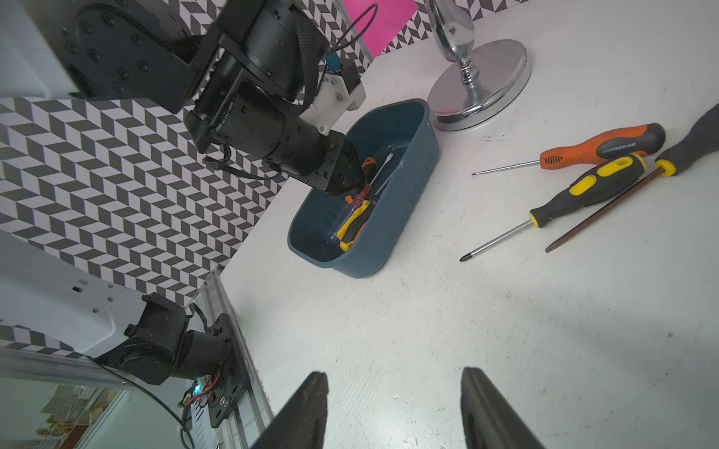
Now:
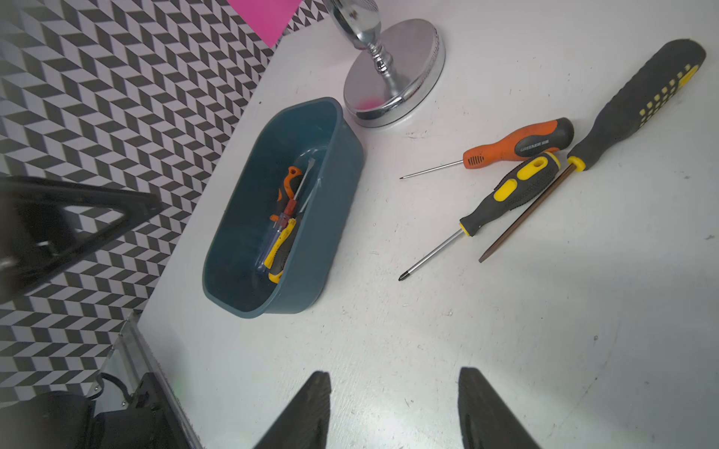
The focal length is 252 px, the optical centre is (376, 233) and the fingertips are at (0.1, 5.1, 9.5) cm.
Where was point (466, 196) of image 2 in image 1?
[538, 193]
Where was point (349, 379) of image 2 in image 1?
[400, 341]
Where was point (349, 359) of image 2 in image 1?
[402, 324]
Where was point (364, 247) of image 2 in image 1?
[429, 231]
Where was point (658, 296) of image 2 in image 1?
out of view
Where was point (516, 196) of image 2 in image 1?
[594, 192]
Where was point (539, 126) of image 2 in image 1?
[626, 130]
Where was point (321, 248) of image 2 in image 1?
[391, 224]
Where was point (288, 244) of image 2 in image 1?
[361, 220]
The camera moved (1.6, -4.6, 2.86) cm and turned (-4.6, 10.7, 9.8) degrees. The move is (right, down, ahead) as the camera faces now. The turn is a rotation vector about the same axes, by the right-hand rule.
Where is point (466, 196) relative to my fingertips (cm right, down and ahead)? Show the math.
In image 1: (538, 193)
Lens distortion: small
Corrected for the turn = (538, 193) rotated by (4.6, -10.7, -9.8) degrees = (471, 155)
Disparity in y = 155 - 196 = -41 px
Pixels from centre = 155 - 233 = -78 px
Depth = (focal length * move down - pixels from centre * move ahead) / disparity = (252 * (-4.6) - (-78) * 2.86) / (-41) = (-1159.2 - (-223.08)) / (-41) = -936.12 / (-41) = 22.8 cm
Right of the camera: about 8.1 cm
Down from the camera: about -3.2 cm
From the fingertips = (right, down, depth) - fingertips = (8.1, -3.2, 22.8) - (0.1, 5.1, 9.5) = (8.0, -8.3, 13.3) cm
Would the fingertips close on that exact spot? no
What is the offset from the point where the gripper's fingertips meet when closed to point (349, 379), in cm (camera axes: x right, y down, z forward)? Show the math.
In image 1: (400, 341)
Lens distortion: small
Corrected for the turn = (400, 341) rotated by (4.6, -10.7, -9.8) degrees = (369, 316)
Disparity in y = 316 - 379 = -63 px
Pixels from centre = 316 - 233 = 83 px
Depth = (focal length * move down - pixels from centre * move ahead) / disparity = (252 * (-4.6) - 83 * 2.86) / (-63) = (-1159.2 - 237.38) / (-63) = -1396.58 / (-63) = 22.2 cm
Right of the camera: about -2.4 cm
Down from the camera: about 12.0 cm
From the fingertips = (right, down, depth) - fingertips = (-2.4, 12.0, 22.2) - (0.1, 5.1, 9.5) = (-2.5, 6.9, 12.7) cm
Would the fingertips close on that exact spot? no
